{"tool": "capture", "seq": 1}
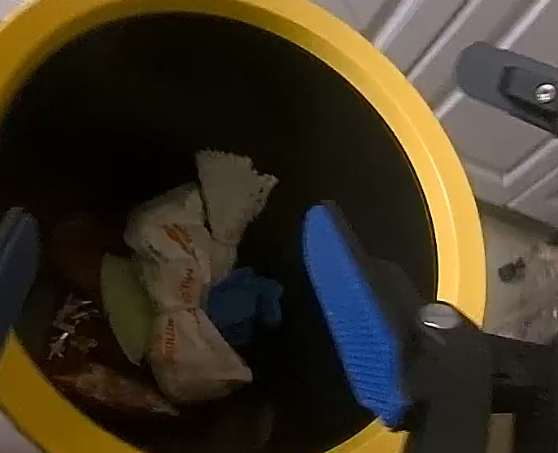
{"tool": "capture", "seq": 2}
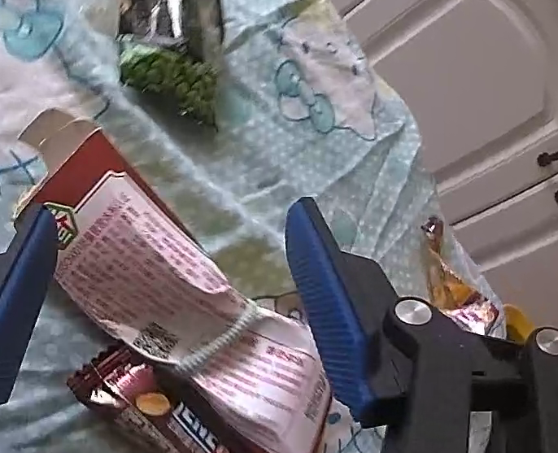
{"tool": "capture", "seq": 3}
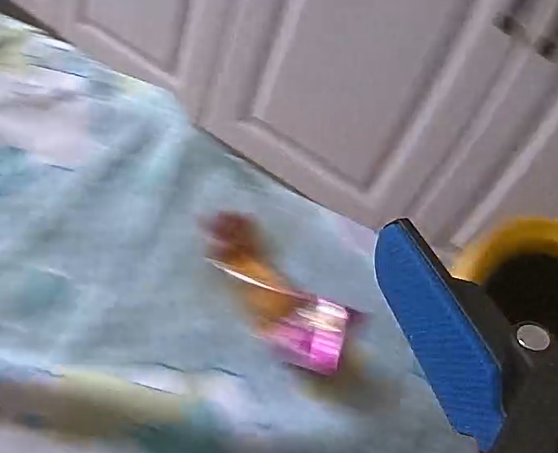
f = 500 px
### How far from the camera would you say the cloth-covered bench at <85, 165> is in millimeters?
Its depth is about 212 mm.

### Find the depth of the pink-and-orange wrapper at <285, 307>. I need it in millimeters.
Its depth is about 187 mm.

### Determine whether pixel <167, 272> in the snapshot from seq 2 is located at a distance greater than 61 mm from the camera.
yes

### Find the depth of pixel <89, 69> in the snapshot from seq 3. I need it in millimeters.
247 mm, roughly.

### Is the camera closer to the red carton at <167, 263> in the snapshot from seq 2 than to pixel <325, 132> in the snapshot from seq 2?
yes

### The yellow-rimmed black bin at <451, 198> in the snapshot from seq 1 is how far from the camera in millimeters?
The depth is 278 mm.

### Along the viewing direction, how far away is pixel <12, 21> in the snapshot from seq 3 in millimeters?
Maybe 247 mm.

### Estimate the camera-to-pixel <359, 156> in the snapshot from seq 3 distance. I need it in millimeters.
It's 777 mm away.

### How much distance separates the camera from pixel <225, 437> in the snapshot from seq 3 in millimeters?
Approximately 163 mm.

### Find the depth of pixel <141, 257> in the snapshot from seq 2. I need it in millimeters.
That's 133 mm.

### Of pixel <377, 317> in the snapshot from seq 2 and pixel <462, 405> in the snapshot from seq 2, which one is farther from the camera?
It would be pixel <377, 317> in the snapshot from seq 2.

